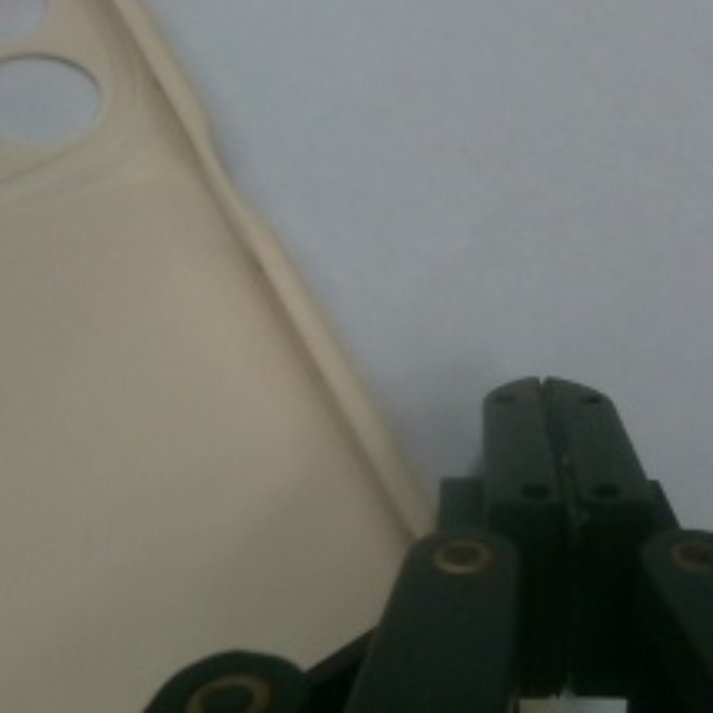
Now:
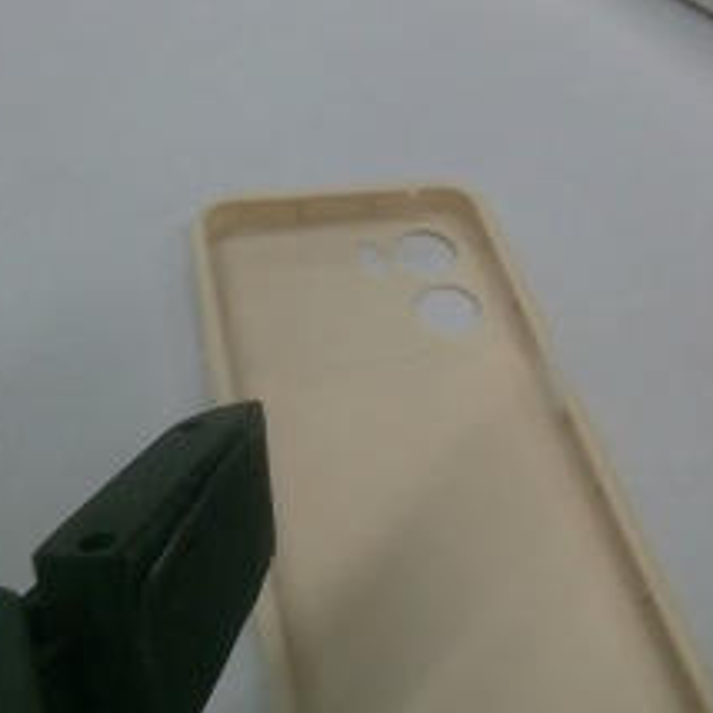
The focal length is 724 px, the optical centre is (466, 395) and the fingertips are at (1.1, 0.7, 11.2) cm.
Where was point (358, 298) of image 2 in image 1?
out of view
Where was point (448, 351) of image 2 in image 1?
[37, 170]
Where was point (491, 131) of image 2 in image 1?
out of view
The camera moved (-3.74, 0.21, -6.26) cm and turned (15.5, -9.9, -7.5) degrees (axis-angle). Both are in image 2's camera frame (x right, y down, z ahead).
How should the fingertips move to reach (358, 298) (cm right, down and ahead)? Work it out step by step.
In image 1: out of view, so can't triangulate
Depth ≈ 19.2 cm
Right of the camera = (x - centre x) × depth / focal length = (358 - 466) × 19.2 / 724 = -2.9 cm
Down from the camera = (y - centre y) × depth / focal length = (298 - 395) × 19.2 / 724 = -2.6 cm
From the fingertips = (right, down, depth) - fingertips = (-2.9, -2.6, 19.2) - (1.1, 0.7, 11.2) = (-4.0, -3.3, 8.0) cm
Between the fingers? no
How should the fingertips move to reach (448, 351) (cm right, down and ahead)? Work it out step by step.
In image 1: (37, 170)
Lens distortion: small
Corrected for the turn = (37, 170) rotated by (-15.5, 9.9, 7.5) degrees = (224, 342)
Disparity in x = 224 - 448 = -224 px
Pixels from centre = 224 - 466 = -242 px
Depth = (focal length × move right - pixels from centre × move ahead) / disparity = (724 × (-3.74) - (-242) × (-6.26)) / (-224) = (-2707.76 - 1514.92) / (-224) = -4222.68 / (-224) = 18.9 cm
Right of the camera = (x - centre x) × depth / focal length = (448 - 466) × 18.9 / 724 = -0.5 cm
Down from the camera = (y - centre y) × depth / focal length = (351 - 395) × 18.9 / 724 = -1.1 cm
From the fingertips = (right, down, depth) - fingertips = (-0.5, -1.1, 18.9) - (1.1, 0.7, 11.2) = (-1.6, -1.8, 7.7) cm
Between the fingers? no
